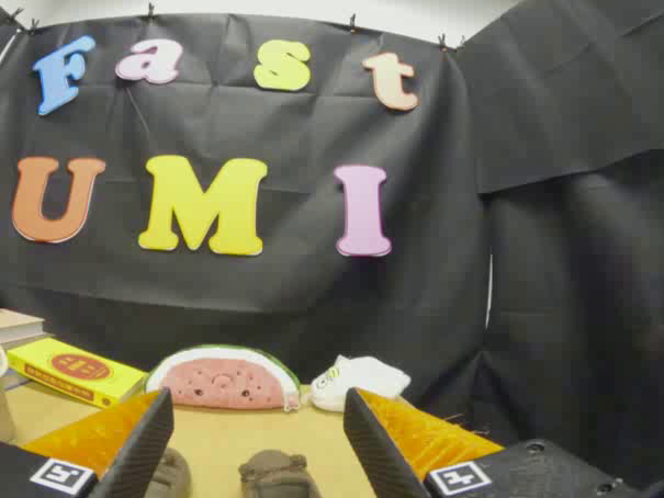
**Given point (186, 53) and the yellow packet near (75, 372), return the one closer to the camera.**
the yellow packet near (75, 372)

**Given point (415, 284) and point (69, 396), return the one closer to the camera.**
point (69, 396)

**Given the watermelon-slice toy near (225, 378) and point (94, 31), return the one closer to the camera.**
the watermelon-slice toy near (225, 378)

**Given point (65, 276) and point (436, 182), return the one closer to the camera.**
point (65, 276)

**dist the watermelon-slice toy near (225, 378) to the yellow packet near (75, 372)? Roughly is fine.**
30 cm

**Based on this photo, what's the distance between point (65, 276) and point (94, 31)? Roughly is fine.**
109 cm

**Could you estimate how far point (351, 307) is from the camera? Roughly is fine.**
101 cm

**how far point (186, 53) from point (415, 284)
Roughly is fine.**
116 cm

